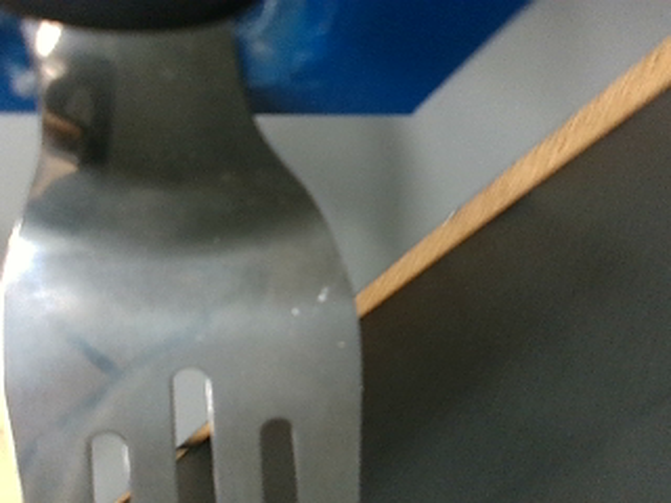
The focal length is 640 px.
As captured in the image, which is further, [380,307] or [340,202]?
[380,307]

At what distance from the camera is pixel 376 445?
343 mm

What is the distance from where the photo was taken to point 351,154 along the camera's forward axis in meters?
0.136

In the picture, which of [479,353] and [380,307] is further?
[380,307]

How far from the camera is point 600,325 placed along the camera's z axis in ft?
0.990

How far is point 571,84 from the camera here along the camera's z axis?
13.8 cm

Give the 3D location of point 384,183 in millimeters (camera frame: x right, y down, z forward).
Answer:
(9, -14, 141)

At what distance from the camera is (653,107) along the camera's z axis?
401 mm

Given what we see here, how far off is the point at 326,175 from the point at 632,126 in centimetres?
32.7

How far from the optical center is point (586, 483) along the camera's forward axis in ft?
0.821

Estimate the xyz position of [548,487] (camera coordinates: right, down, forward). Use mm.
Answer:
(81, 96, 259)

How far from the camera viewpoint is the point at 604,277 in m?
0.322

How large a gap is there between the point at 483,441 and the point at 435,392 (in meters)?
0.049

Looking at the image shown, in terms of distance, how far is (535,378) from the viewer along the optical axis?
0.304 meters

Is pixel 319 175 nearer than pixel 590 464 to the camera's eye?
Yes

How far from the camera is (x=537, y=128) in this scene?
5.57 inches

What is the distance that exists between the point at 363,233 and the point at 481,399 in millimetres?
200

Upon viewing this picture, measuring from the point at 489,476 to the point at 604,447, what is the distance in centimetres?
5.2

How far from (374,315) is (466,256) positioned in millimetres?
76

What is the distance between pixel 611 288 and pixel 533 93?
0.204 m

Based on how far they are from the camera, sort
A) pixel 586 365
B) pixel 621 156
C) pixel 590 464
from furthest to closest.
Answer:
pixel 621 156, pixel 586 365, pixel 590 464

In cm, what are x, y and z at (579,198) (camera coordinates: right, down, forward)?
(14.0, -3.0, 38.4)

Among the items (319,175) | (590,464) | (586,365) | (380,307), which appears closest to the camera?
(319,175)
